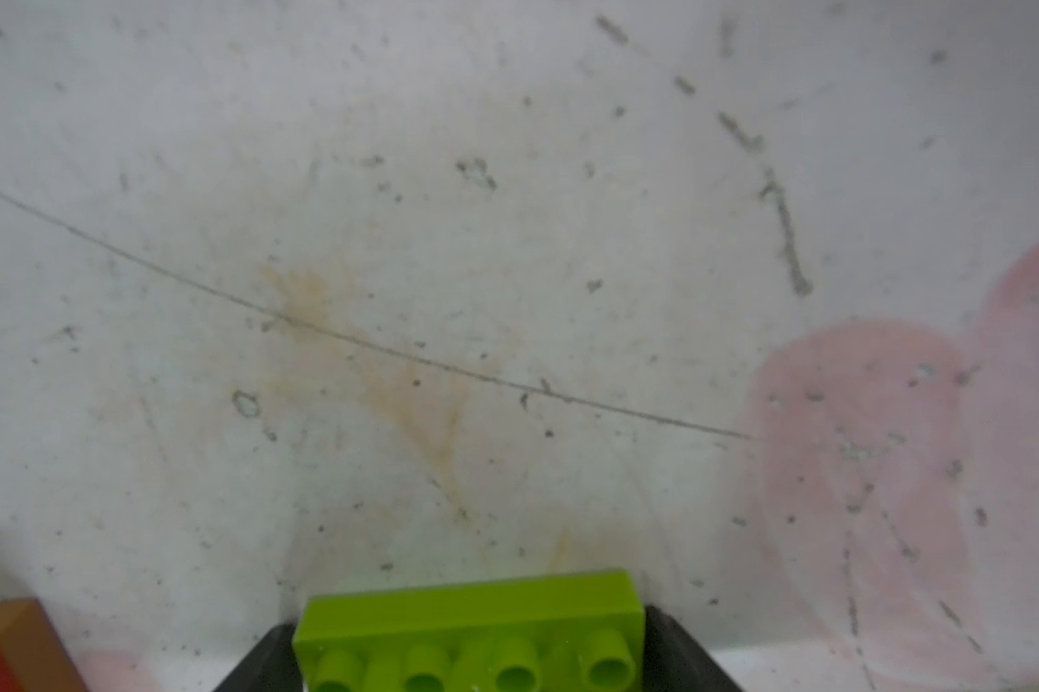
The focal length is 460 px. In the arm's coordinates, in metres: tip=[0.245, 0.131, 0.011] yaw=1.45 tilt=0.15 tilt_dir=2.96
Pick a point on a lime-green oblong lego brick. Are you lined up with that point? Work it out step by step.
Lime-green oblong lego brick: at (470, 687)
Spot straight below the gripper: (469, 647)
Offset right in the image: about 0.000 m
Offset up in the image: about -0.002 m
Image right, in the arm's axes = (cos(yaw), sin(yaw)) = (cos(1.45), sin(1.45)) = (0.121, 0.993)
Image up, in the arm's axes = (-sin(yaw), cos(yaw)) = (-0.993, 0.121)
Move = offset right * image right + offset up * image up = 0.000 * (0.121, 0.993) + (-0.002) * (-0.993, 0.121) = (0.002, 0.000) m
Goal = tip + move = (0.245, 0.131) + (0.002, 0.000) = (0.247, 0.131) m
Distance to move = sqrt(0.002^2 + 0.000^2) = 0.002 m
Lined up (within 0.02 m)? 0.002 < 0.02, so yes
